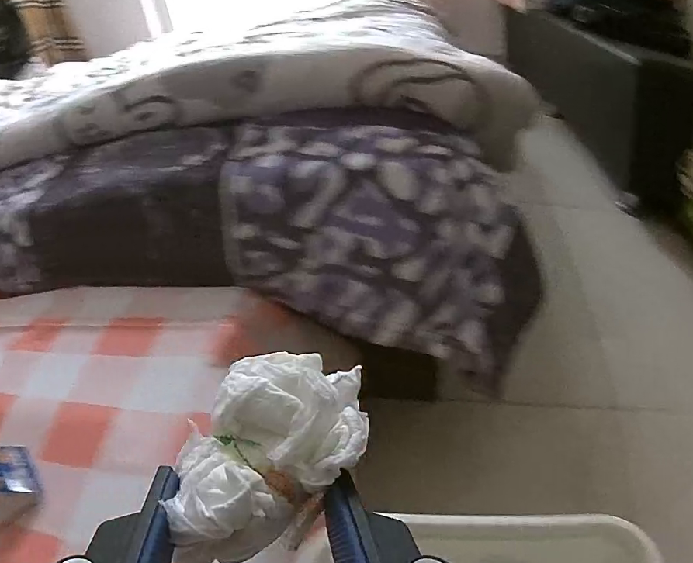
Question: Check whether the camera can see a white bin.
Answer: yep

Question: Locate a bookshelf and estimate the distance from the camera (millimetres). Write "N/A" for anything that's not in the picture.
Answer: N/A

